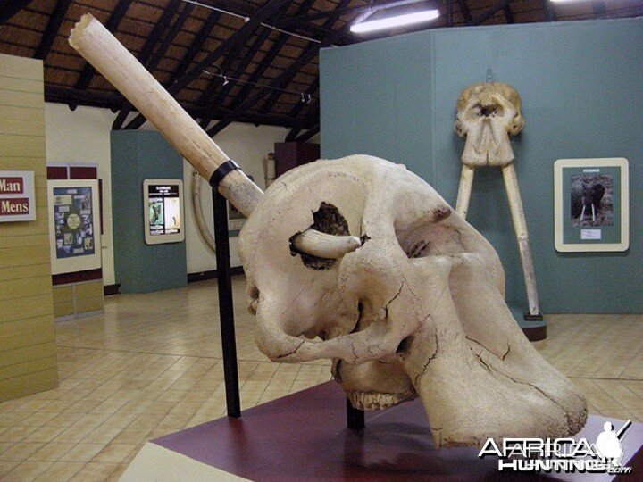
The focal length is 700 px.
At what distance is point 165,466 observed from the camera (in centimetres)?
198

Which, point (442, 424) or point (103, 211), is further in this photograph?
point (103, 211)

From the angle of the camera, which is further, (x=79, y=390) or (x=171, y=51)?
(x=171, y=51)

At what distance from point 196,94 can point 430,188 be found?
11554 mm

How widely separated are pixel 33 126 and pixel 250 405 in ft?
8.79

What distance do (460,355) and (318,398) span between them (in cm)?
87

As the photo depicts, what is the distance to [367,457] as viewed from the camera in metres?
1.95

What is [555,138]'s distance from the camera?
791 centimetres

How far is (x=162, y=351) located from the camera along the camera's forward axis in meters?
7.00

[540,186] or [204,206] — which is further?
[204,206]

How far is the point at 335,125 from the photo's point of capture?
8.58 metres

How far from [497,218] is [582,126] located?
1.41 metres

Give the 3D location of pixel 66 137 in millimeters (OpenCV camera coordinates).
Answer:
(-3821, -1546, 10555)

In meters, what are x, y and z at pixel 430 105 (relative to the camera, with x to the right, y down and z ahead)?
(1.21, -1.51, 7.86)

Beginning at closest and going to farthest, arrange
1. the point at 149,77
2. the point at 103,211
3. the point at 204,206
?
the point at 149,77, the point at 103,211, the point at 204,206

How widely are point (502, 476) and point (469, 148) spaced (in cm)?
577

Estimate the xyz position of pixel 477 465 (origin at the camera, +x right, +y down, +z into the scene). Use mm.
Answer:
(414, 596, 1869)

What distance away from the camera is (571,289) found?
26.1 ft

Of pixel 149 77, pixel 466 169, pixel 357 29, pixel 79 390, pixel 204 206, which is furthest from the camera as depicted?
pixel 204 206

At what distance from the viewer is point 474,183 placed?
7.88 metres

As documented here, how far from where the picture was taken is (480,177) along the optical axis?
25.8ft

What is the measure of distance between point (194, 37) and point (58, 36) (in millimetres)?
2318

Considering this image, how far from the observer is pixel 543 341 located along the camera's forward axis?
676 centimetres
